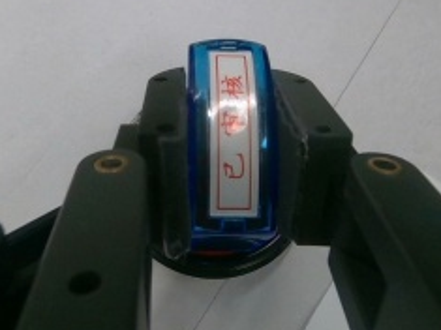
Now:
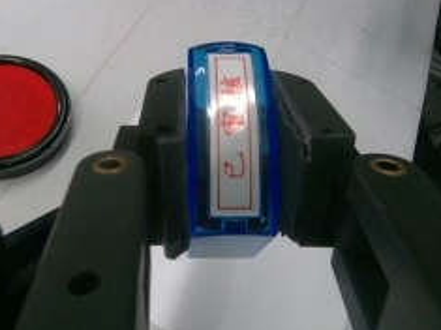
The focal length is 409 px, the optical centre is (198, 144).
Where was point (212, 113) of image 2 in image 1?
moved
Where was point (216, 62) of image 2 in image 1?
moved
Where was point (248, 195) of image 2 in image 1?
moved
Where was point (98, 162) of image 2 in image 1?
on the gripper
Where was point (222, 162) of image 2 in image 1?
moved
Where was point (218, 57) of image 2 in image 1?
moved
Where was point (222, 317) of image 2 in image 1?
out of view
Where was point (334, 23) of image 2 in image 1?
out of view
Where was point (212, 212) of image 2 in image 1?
moved
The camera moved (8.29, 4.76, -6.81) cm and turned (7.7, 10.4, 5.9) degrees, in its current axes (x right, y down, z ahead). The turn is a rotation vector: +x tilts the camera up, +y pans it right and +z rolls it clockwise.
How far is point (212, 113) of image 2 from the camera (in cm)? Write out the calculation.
Same point in image 1: it moved, so can't triangulate
Depth by eye ≈ 10.2 cm
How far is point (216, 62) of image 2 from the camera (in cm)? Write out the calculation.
Same point in image 1: it moved, so can't triangulate
Depth by eye ≈ 10.8 cm
